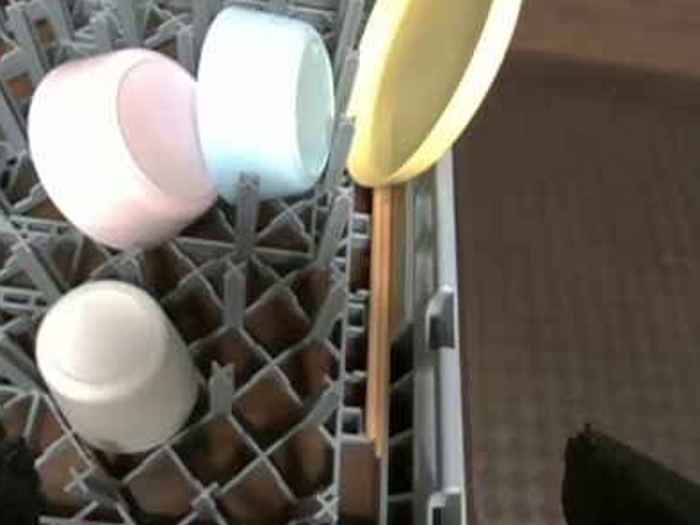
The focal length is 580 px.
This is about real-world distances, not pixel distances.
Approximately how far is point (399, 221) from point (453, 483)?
0.183 metres

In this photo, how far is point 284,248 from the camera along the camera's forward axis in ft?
1.296

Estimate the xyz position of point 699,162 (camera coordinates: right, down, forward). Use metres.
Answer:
(0.288, -0.083, 0.507)

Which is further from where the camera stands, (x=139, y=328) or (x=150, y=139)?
(x=150, y=139)

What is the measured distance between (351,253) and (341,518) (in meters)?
0.170

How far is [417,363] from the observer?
0.317m

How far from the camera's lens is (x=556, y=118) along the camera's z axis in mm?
500

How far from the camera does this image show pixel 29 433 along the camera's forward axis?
311 millimetres

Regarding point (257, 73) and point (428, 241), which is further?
point (428, 241)

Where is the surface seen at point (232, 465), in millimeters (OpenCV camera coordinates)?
(-70, 120, 336)

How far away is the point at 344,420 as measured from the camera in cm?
35.5

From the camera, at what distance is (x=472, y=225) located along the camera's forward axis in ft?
1.436

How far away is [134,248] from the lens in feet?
1.076

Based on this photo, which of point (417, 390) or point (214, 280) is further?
point (214, 280)

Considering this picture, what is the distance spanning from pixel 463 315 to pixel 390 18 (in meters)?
0.204

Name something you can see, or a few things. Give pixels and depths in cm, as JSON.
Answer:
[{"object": "rack", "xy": [435, 383], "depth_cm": 30.0}]

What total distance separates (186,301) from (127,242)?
0.216 feet

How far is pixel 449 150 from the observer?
338 millimetres
